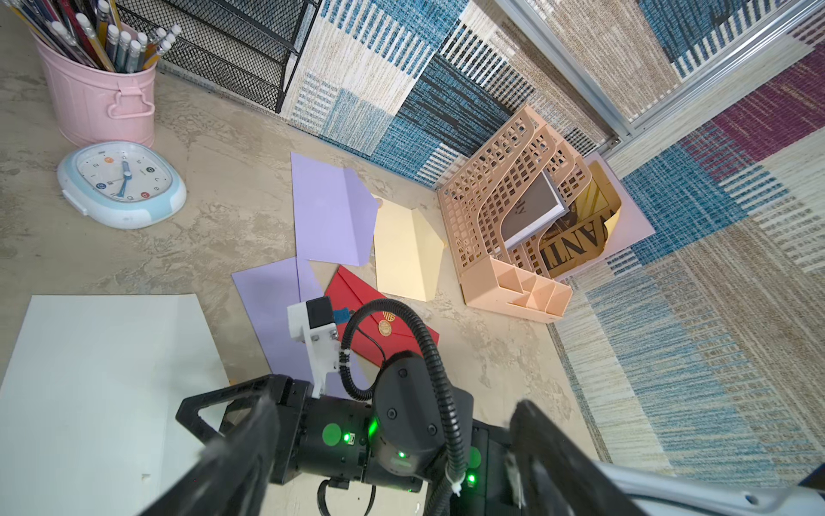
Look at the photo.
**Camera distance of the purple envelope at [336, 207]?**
About 53.7 centimetres.

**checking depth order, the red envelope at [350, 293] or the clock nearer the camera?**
The clock.

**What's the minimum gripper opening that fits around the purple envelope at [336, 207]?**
About 14.6 centimetres.

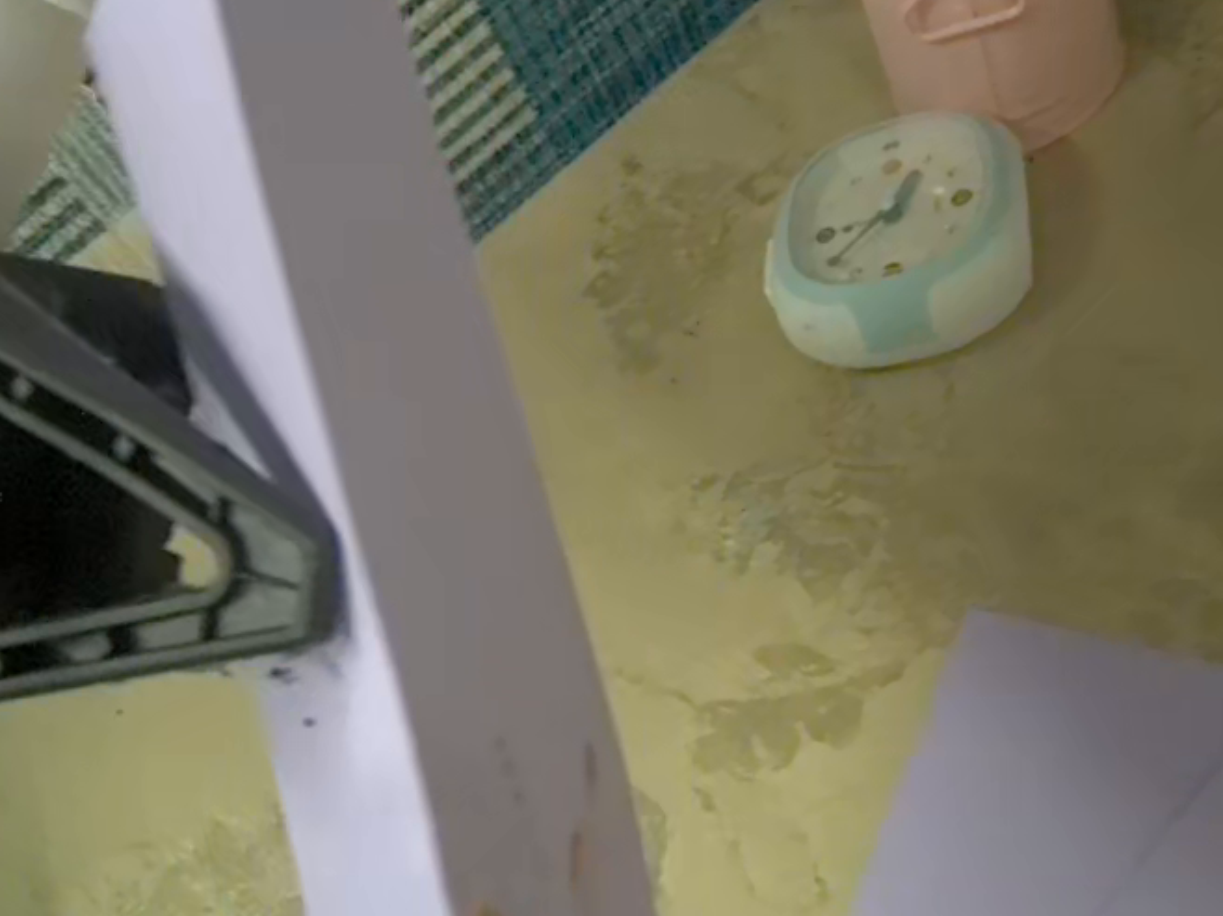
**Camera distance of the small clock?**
About 46.1 centimetres.

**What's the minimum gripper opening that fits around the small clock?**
About 9.5 centimetres.

